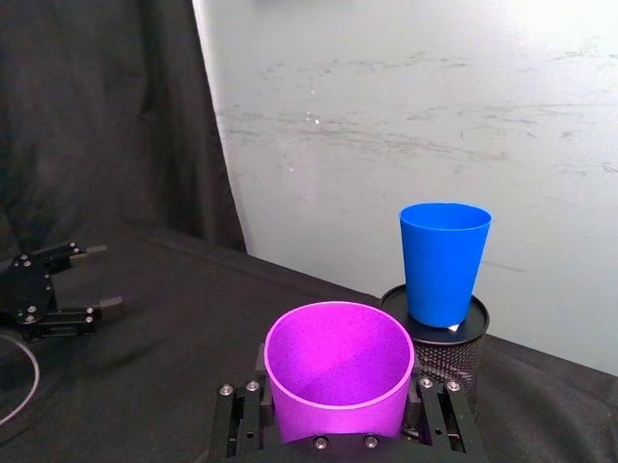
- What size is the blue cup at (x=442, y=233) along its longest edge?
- ~10 cm
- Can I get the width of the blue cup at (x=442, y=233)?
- ~5 cm
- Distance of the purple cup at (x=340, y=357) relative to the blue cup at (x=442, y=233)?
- ~12 cm
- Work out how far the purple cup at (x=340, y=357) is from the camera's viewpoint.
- ~16 cm
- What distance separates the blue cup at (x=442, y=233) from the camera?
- ~25 cm
